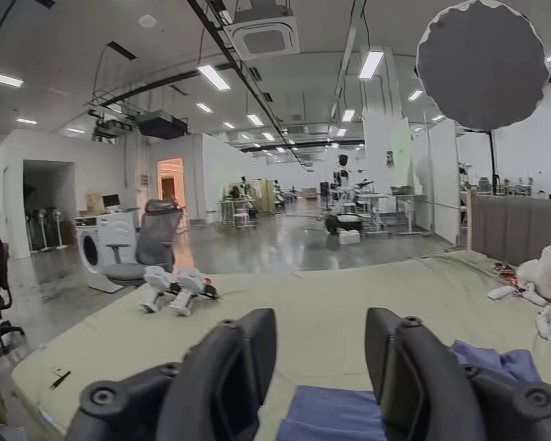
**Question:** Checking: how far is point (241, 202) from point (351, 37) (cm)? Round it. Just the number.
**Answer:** 514

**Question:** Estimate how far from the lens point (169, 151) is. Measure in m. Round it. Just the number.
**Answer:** 7.21

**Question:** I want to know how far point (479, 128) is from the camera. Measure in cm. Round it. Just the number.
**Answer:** 98

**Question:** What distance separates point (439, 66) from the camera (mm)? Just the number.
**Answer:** 878

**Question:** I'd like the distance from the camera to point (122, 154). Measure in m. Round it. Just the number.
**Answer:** 6.63

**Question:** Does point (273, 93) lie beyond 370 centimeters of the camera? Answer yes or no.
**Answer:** yes

